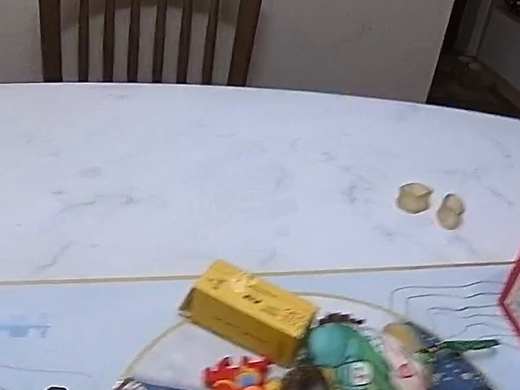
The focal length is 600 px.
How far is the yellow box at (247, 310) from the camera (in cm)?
36.2
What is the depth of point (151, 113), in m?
0.58
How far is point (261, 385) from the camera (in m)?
0.33
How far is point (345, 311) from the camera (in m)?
0.40
